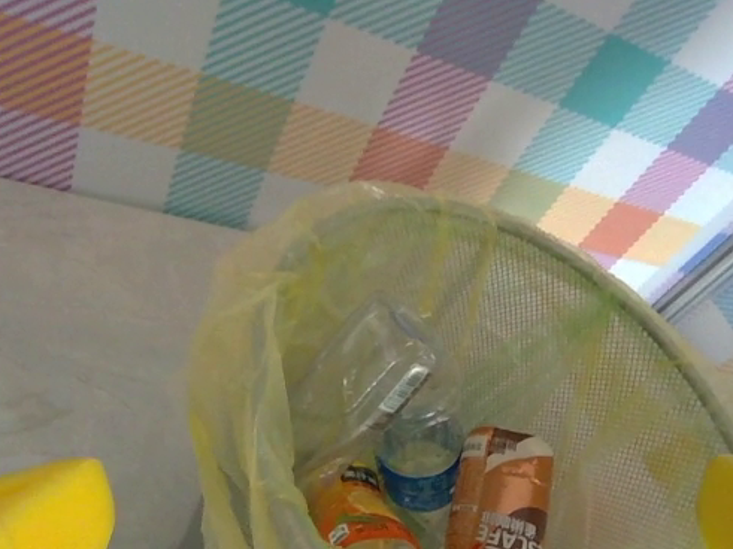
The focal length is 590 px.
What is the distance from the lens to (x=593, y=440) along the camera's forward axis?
36.5 cm

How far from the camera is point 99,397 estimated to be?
1.526 ft

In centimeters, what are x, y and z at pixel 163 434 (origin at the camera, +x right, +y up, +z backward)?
(-15.8, -12.5, -46.7)

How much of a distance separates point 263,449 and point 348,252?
14.5 cm

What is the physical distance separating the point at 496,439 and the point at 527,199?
416 millimetres

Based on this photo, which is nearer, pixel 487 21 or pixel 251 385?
pixel 251 385

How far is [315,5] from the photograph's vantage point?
0.495m

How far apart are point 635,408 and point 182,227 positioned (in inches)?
18.36

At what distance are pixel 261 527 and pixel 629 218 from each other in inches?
28.59

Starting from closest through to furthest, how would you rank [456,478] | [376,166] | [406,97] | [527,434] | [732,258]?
[527,434] < [456,478] < [406,97] < [376,166] < [732,258]

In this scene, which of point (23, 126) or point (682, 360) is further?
point (23, 126)

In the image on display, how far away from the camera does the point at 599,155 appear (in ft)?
2.218

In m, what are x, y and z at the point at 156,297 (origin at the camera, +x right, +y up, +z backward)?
(-0.193, -0.021, -0.549)

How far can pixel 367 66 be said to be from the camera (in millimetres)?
545

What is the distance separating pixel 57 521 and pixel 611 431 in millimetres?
341

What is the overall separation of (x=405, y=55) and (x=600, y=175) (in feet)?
1.008

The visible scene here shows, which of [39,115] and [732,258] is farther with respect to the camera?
[732,258]

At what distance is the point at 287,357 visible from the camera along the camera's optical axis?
0.343 m

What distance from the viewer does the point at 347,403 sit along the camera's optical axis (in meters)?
0.320

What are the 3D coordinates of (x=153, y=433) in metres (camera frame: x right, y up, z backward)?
(-0.165, -0.123, -0.463)

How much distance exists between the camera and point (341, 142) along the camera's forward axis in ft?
1.979

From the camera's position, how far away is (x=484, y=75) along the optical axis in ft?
1.873

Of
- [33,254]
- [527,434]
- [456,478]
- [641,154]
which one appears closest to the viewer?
[527,434]
